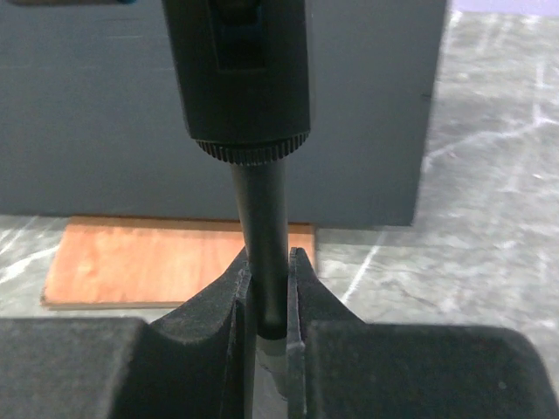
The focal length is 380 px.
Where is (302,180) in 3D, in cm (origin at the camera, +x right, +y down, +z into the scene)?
(1.7, -2.2, 28.2)

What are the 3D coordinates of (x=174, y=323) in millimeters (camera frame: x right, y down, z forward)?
(-21, 23, 76)

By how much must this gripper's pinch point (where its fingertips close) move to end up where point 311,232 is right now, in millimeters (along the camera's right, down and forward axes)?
(28, 1, 164)

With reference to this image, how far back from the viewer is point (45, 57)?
26.2cm

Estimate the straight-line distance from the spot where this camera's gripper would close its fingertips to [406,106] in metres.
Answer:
0.154

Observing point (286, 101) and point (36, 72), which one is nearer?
point (286, 101)

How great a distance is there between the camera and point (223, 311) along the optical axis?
3.30 inches

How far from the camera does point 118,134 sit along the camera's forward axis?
285mm

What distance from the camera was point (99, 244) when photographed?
1.079 feet

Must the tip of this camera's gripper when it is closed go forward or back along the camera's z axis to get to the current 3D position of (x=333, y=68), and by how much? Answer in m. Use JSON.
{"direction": "forward", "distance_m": 0.090}

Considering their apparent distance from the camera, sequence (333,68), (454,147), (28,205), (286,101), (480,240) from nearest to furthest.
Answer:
(286,101) → (333,68) → (480,240) → (28,205) → (454,147)

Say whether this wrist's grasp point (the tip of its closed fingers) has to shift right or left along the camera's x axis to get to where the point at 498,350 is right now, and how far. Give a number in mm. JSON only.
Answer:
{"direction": "right", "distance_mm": 20}

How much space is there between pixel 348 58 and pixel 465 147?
0.195m

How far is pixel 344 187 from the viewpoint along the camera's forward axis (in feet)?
0.918

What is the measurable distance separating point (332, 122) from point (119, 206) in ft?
0.618

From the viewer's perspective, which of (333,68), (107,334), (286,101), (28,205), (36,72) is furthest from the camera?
(28,205)

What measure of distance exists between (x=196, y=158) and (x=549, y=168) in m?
0.320

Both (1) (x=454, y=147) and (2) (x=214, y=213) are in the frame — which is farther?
(1) (x=454, y=147)

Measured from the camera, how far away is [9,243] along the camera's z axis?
1.163 feet

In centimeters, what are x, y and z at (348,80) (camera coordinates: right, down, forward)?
(4.4, -8.3, 24.2)

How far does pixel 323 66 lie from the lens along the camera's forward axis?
24.0 centimetres

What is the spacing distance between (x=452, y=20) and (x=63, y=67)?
0.458 meters

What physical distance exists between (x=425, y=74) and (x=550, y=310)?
0.652 ft

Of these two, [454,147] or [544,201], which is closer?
[544,201]

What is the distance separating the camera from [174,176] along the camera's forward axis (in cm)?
29.7

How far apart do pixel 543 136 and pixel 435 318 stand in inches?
8.94

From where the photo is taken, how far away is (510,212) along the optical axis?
1.058 feet
